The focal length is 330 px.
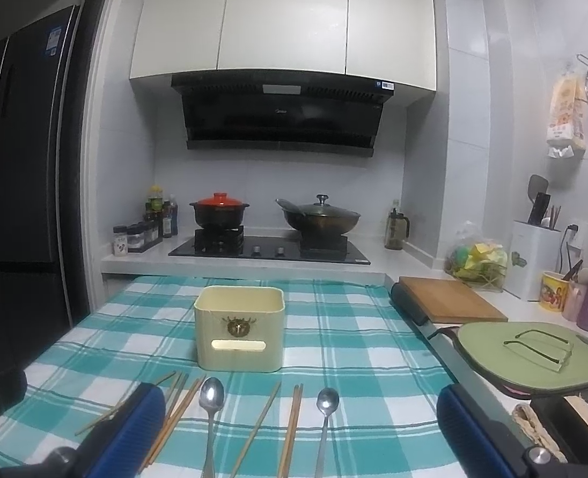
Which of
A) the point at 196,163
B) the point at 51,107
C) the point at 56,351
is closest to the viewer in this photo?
the point at 56,351

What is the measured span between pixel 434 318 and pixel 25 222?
56.72 inches

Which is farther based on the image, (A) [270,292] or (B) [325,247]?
(B) [325,247]

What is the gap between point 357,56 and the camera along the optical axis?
3.816 feet

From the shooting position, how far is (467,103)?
108.1 cm

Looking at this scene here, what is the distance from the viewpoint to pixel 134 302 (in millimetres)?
850

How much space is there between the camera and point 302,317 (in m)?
0.836

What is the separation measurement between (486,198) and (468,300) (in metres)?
0.564

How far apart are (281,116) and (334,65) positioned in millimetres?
350

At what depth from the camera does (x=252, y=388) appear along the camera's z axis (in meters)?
0.522

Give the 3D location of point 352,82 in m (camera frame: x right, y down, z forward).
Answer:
(0.224, -0.628, 1.195)

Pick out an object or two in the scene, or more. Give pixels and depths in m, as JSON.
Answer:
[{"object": "cream utensil box", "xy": [240, 326], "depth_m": 0.549}, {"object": "green lidded pan", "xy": [538, 355], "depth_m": 0.486}, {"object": "wooden board", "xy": [450, 299], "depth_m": 0.798}, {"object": "small spoon", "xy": [324, 424], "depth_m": 0.430}, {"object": "large spoon", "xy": [209, 424], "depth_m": 0.413}, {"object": "teal checked tablecloth", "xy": [359, 345], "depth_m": 0.692}]

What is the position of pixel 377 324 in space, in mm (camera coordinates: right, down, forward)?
(217, 217, 813)

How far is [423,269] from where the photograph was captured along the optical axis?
1185 mm

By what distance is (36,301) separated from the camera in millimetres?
1030

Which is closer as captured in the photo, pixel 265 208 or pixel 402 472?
pixel 402 472

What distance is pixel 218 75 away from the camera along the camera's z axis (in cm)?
118.0

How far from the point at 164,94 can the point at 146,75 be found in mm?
316
